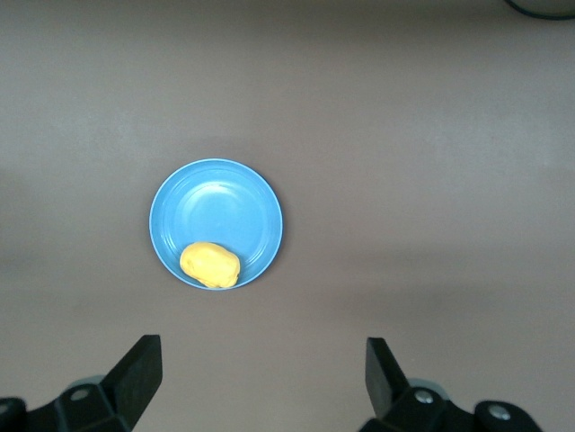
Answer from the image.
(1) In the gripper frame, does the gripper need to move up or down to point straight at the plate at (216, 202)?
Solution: up
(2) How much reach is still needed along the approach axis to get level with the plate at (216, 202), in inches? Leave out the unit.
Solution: 15.2
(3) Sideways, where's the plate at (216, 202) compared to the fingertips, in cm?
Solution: 9.8 left
